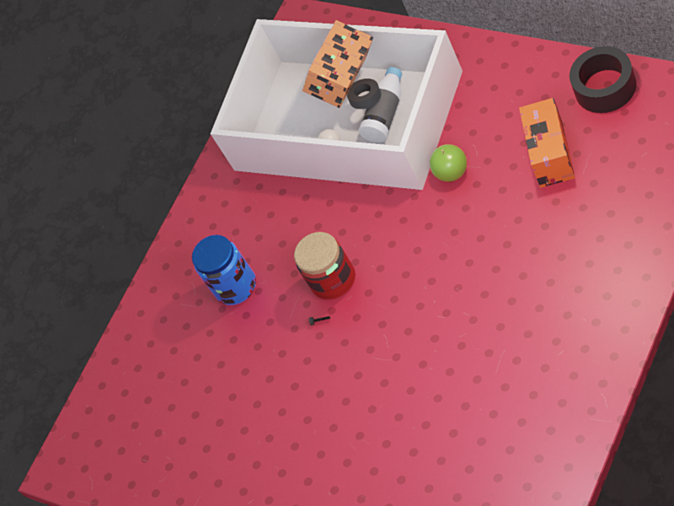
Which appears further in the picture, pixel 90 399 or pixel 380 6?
pixel 380 6

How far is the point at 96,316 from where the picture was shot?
4.007m

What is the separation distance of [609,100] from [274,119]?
0.643 m

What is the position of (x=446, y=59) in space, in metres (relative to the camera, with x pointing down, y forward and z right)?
(-0.346, 3.090, 0.195)

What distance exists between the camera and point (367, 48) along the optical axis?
10.200 feet

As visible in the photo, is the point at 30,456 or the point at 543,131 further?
the point at 30,456

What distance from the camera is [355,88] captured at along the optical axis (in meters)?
3.130

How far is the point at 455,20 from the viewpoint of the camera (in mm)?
3831

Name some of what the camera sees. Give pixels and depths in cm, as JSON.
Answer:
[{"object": "box", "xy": [337, 64], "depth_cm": 307.4}, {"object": "jar", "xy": [223, 269], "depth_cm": 296.8}]

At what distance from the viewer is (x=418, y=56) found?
315.3 cm

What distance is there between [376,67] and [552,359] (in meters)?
0.728

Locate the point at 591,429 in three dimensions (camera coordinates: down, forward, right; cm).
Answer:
(27.7, 271.3, 40.0)

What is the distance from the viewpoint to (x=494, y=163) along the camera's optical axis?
303.9 cm

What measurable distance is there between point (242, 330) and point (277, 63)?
572 millimetres

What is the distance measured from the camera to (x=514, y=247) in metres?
2.934

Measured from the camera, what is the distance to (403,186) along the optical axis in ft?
10.072

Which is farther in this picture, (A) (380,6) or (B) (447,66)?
(A) (380,6)

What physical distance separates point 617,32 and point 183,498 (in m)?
1.405
